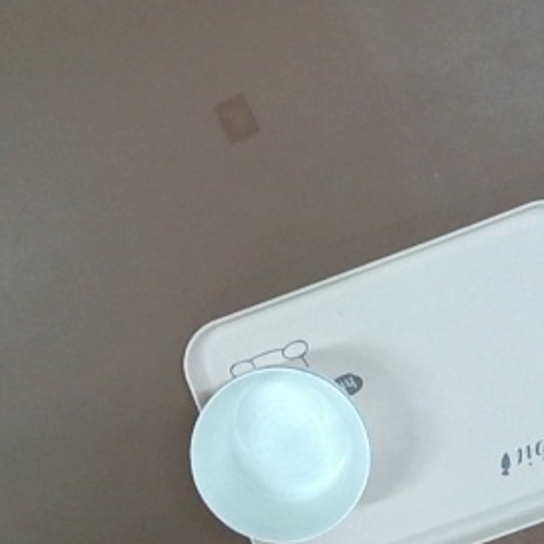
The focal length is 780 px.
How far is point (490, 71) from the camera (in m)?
0.546
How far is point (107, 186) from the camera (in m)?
0.561
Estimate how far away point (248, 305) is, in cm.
56.5
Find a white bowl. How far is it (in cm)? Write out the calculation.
Position in the image: (279, 438)
Edges: (192, 455), (369, 455)
Apparent size = 369 − 192 = 177 px
True size ≈ 11.8 cm
Distance from the camera = focal length × true size / apparent size = 780 × 11.8 / 177 = 52.0 cm
